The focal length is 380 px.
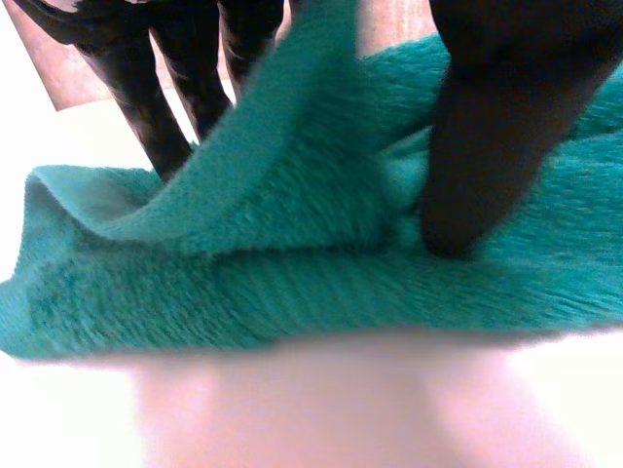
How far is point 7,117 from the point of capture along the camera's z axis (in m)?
0.508

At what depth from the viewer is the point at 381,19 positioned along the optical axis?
1.890 ft

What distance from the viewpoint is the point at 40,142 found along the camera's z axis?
436 mm

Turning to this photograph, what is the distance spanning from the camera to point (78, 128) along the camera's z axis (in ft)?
1.550

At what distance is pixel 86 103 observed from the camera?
0.610m
